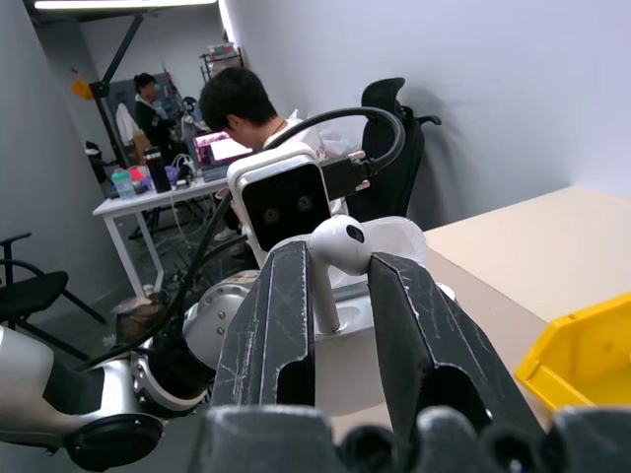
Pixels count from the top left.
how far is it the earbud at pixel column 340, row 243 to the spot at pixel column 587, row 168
about 88.7 cm
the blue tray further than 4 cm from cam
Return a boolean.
blue tray not found
